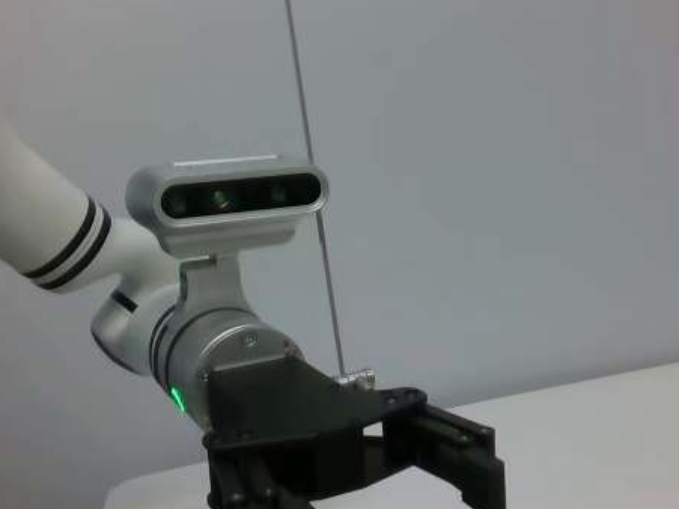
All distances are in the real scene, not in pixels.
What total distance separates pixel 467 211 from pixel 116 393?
1.182 ft

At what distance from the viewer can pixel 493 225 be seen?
871 millimetres

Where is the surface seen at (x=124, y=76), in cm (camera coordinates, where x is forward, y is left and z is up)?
(79.6, 18.7, 15.6)

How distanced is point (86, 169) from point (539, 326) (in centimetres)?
44.8

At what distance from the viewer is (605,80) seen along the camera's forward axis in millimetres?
871

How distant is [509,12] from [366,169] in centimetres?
20.1

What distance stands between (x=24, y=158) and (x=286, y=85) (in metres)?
0.35

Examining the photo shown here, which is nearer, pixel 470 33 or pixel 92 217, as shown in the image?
pixel 92 217

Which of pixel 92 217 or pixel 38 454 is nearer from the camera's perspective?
pixel 92 217

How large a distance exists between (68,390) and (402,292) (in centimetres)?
31.1

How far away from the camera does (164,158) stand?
0.81 meters

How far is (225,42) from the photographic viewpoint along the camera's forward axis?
0.81 m

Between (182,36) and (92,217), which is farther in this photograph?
(182,36)

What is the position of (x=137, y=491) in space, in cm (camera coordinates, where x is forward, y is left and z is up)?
(79.2, 17.0, -20.0)

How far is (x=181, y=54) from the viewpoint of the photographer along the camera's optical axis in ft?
2.63

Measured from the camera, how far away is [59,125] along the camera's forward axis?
31.18 inches

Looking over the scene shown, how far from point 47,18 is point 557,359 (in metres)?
0.56

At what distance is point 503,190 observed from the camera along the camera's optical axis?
869mm

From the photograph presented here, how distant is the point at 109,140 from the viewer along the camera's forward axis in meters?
0.80

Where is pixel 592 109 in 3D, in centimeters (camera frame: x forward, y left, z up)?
(87.2, -24.5, 14.1)

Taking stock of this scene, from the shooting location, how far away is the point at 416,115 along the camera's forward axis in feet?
2.78
